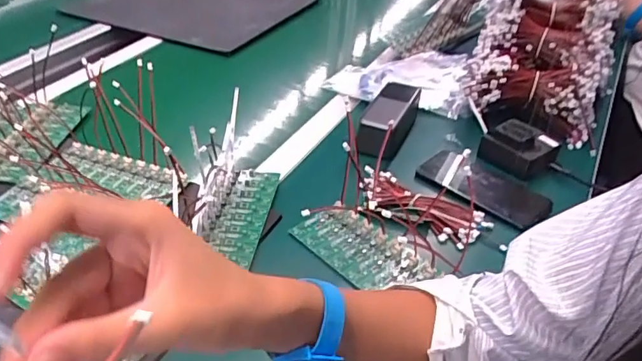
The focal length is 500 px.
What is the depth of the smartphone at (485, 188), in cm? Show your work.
Edges: (428, 158), (545, 219)
Real size across the view ≈ 16.5 cm
Apparent size = √((545 - 428)² + (219 - 158)²) = 132 px
Distance = focal length · real size / apparent size = 500 · 16.5 / 132 = 62.5 cm
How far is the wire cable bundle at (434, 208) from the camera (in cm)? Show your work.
Edges: (359, 184), (481, 235)
Real size across the view ≈ 15.4 cm
Apparent size = √((481 - 359)² + (235 - 184)²) = 132 px
Distance = focal length · real size / apparent size = 500 · 15.4 / 132 = 58.3 cm
